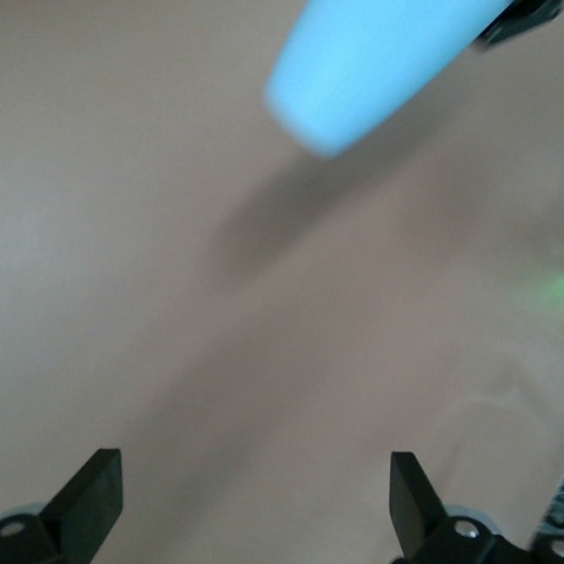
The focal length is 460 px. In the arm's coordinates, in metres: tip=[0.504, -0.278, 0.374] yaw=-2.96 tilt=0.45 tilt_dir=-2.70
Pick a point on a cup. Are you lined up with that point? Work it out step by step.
Cup: pixel (377, 58)
Going straight down, the gripper lands at: (135, 352)
Error right in the picture ≈ 0.127 m
Error up in the picture ≈ 0.219 m
Picture right, in the arm's axes = (cos(yaw), sin(yaw)) = (cos(-2.96), sin(-2.96)) = (-0.984, -0.181)
Picture up, in the arm's axes = (-sin(yaw), cos(yaw)) = (0.181, -0.984)
Move = error right × picture right + error up × picture up = 0.127 × (-0.984, -0.181) + 0.219 × (0.181, -0.984) = (-0.085, -0.238) m
Goal = tip + move = (0.504, -0.278) + (-0.085, -0.238) = (0.419, -0.516) m
Length of the move = √((-0.085)² + (-0.238)²) = 0.253 m
Lined up (within 0.02 m)? 0.253 ≥ 0.02, so no
